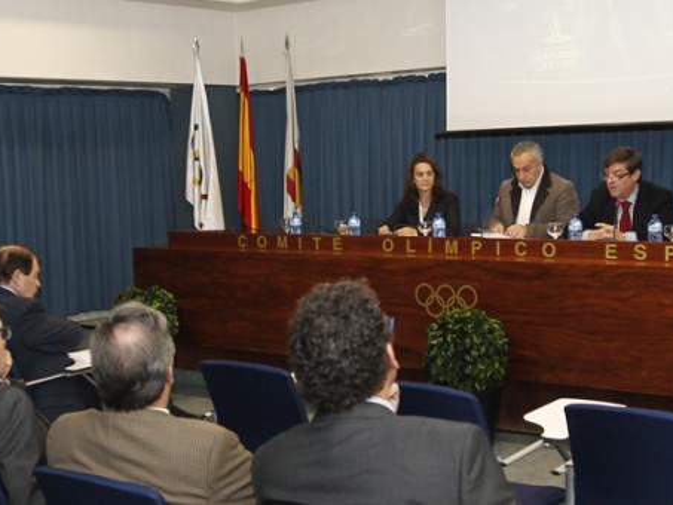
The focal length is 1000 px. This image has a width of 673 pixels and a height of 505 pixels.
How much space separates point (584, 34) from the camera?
702 centimetres

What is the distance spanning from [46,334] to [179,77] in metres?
4.72

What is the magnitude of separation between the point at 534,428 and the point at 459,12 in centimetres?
363

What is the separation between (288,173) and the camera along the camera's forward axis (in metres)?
8.32

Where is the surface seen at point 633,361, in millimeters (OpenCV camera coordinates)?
(1432, 526, 4789)

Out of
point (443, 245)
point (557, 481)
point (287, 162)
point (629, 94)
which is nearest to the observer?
point (557, 481)

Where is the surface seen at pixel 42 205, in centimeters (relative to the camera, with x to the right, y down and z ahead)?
(-245, -39, 833)

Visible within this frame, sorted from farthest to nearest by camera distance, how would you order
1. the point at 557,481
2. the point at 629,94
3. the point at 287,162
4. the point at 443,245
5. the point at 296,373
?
1. the point at 287,162
2. the point at 629,94
3. the point at 443,245
4. the point at 557,481
5. the point at 296,373

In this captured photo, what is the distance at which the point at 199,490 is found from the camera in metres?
2.41

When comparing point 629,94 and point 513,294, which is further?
point 629,94

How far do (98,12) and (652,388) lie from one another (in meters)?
5.60

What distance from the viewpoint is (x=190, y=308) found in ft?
21.5

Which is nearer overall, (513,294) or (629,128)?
(513,294)

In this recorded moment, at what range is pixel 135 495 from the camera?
2.18 m

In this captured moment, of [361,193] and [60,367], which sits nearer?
[60,367]

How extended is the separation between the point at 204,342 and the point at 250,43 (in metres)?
3.79

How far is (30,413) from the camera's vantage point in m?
2.95

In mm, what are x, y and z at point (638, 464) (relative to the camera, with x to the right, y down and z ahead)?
(876, 615, 2885)

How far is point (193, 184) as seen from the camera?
827cm

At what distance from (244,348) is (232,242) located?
0.71 metres

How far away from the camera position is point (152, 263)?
6.73 m

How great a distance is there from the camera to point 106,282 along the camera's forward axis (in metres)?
8.84

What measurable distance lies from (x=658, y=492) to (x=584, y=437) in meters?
0.26
